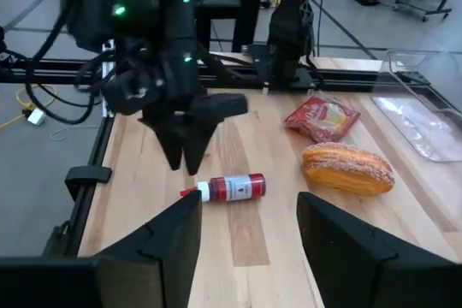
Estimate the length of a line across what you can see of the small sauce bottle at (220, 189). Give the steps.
Real size ≈ 12.0 cm
Edge pixels: (180, 193), (265, 185)
Size in the image = √((265 - 180)² + (193 - 185)²) = 85 px
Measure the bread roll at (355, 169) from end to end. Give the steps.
Real size ≈ 13.4 cm
Edge pixels: (303, 157), (393, 179)
Size in the image = √((393 - 303)² + (179 - 157)²) = 93 px
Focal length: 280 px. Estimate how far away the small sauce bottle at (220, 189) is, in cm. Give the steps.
Depth = focal length × real size / size in the image = 280 × 12.0 / 85 = 39.5 cm
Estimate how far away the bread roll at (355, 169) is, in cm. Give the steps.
Depth = focal length × real size / size in the image = 280 × 13.4 / 93 = 40.3 cm
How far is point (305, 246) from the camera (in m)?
0.097
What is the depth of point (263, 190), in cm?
39.6
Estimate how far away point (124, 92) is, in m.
0.254
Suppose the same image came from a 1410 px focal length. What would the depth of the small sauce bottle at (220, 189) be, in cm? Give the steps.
Depth = focal length × real size / size in the image = 1410 × 12.0 / 85 = 199.1 cm
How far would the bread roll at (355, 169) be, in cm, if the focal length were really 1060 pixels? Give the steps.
Depth = focal length × real size / size in the image = 1060 × 13.4 / 93 = 152.7 cm
